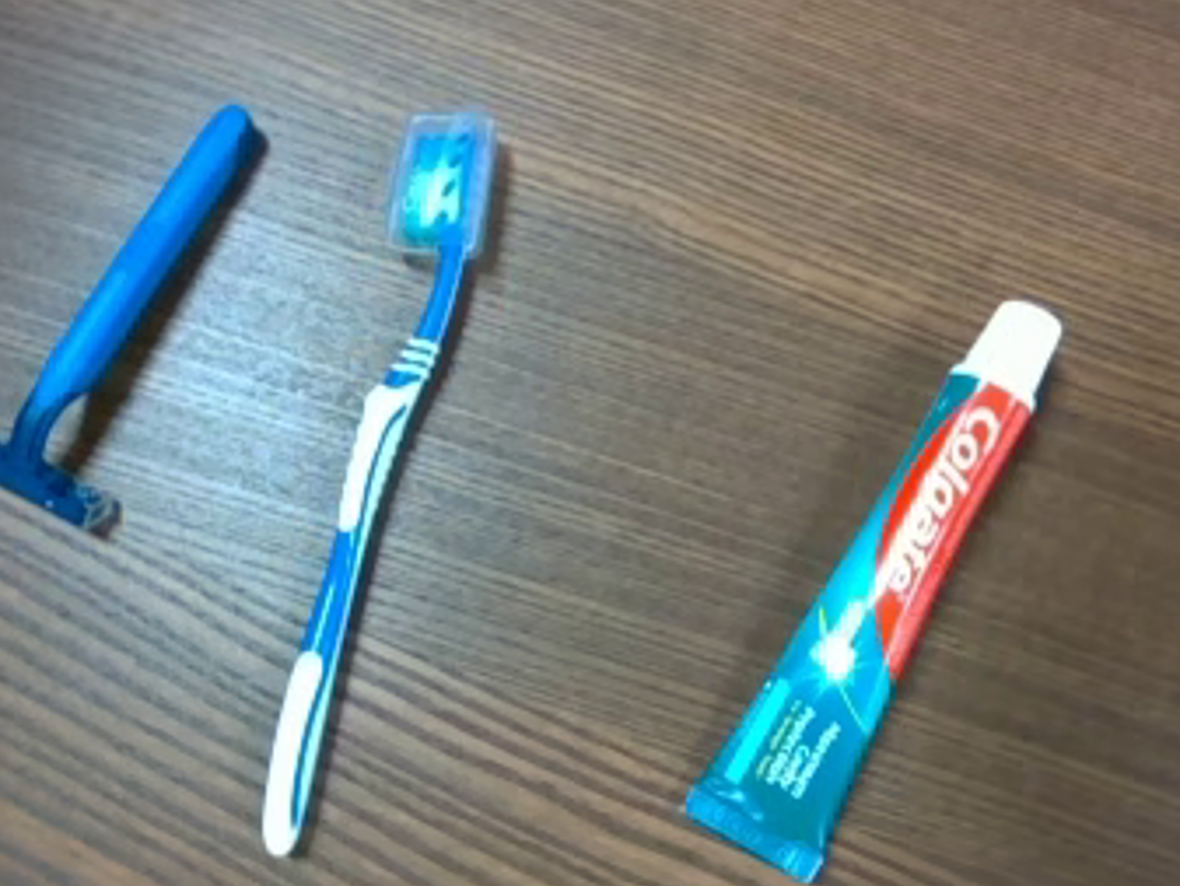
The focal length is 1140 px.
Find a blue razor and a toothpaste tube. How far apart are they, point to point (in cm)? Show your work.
Blue razor: pixel (8, 464), depth ≈ 27.8 cm
Toothpaste tube: pixel (772, 786), depth ≈ 26.5 cm
Offset in the image plane ≈ 20.0 cm
Depth offset = 27.8 - 26.5 = 1.3 cm
Total distance = sqrt(offset in the image plane^2 + depth offset^2) = sqrt(20.0^2 + 1.3^2) = 20.0 cm
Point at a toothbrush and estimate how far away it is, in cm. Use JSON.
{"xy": [439, 204], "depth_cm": 28.0}
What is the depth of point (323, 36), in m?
0.30
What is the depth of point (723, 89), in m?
0.29
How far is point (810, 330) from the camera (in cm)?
28.6
